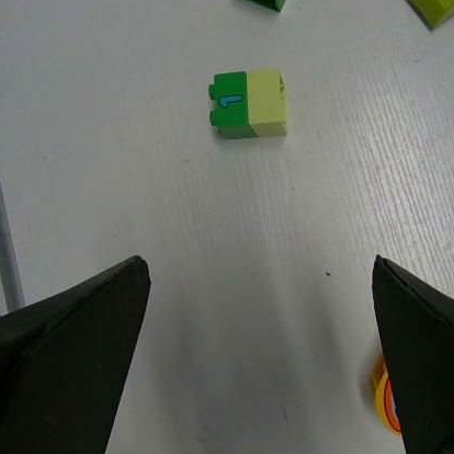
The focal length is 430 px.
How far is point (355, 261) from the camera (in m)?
0.264
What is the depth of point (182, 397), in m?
0.273
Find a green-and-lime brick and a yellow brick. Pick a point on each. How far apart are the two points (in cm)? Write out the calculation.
Green-and-lime brick: at (249, 99), depth ~ 24.6 cm
Yellow brick: at (267, 87), depth ~ 24.5 cm
Gap in the image plane ~ 1.2 cm
Depth gap = 24.6 - 24.5 = 0.1 cm
Total distance = sqrt(gap in the image plane**2 + depth gap**2) = sqrt(1.2**2 + 0.1**2) = 1.2 cm
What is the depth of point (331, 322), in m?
0.264
